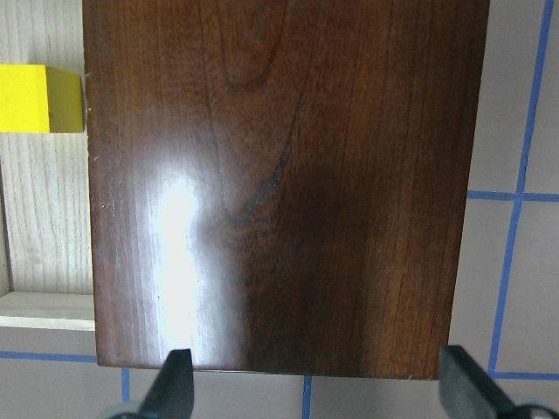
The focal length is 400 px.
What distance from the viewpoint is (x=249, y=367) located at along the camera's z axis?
30.2cm

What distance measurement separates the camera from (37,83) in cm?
30.1

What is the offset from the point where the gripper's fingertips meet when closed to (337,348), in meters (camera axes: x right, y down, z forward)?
(0.029, 0.044, 0.139)

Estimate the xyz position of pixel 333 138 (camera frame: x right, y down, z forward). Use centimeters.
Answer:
(3.4, -4.9, 27.1)

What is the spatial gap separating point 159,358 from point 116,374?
289 millimetres

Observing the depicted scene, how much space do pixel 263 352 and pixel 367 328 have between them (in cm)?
7.8

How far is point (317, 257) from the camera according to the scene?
28.6 centimetres

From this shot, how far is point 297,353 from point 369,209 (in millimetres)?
119

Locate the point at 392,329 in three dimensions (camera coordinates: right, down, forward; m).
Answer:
(0.081, 0.087, 0.296)

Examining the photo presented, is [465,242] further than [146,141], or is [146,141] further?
[465,242]

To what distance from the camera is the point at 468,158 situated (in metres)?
0.27

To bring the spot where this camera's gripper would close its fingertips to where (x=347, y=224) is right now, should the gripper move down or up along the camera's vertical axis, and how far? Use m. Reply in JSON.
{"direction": "up", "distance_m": 0.048}

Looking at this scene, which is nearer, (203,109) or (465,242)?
(203,109)

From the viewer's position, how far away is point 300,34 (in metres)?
0.26

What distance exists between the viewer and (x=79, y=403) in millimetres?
543

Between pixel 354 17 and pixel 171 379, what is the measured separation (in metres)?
0.23

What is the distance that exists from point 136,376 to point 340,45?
1.589ft

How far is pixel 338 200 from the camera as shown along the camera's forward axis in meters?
0.28

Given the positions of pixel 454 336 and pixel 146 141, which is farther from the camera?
pixel 454 336

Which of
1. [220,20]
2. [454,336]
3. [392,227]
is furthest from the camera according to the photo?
[454,336]

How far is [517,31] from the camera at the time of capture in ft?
1.51

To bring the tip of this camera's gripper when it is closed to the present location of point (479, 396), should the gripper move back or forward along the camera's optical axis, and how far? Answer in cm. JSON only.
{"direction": "back", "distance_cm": 4.7}

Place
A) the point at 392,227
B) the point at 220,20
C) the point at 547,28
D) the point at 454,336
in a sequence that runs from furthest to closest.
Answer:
the point at 454,336 → the point at 547,28 → the point at 392,227 → the point at 220,20

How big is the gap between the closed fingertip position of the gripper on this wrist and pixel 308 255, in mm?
129

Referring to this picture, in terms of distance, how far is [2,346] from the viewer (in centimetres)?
52.9

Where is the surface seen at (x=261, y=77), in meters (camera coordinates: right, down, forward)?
(-0.013, -0.087, 0.264)

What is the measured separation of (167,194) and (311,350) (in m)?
0.15
